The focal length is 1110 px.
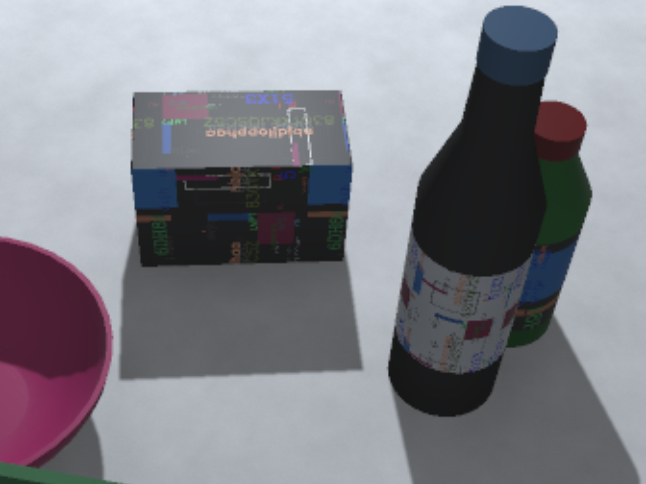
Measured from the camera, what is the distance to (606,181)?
72.7cm

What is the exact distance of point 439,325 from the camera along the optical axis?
540mm

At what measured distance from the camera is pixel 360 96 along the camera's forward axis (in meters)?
0.771

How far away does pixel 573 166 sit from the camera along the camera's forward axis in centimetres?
55.0

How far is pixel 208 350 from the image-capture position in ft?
2.017

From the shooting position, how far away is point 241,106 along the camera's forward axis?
0.637 meters
